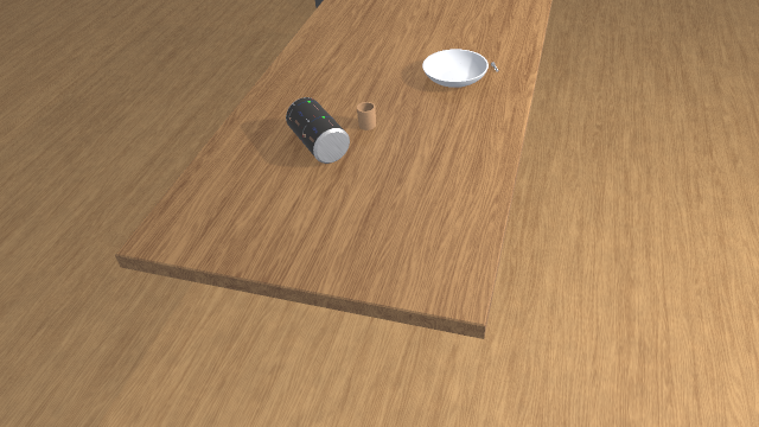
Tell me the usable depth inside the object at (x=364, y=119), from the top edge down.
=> 37 mm
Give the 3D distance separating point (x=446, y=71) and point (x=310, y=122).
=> 351 mm
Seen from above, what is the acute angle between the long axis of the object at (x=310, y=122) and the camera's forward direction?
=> 27 deg
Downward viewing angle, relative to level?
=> 42 deg
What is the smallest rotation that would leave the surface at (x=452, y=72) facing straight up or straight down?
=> 2 deg
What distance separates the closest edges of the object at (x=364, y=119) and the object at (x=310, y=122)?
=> 50 mm
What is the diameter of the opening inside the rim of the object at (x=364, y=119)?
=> 27 mm
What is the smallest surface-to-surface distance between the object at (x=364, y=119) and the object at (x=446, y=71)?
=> 146 mm
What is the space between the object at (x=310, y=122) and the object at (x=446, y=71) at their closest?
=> 223 mm
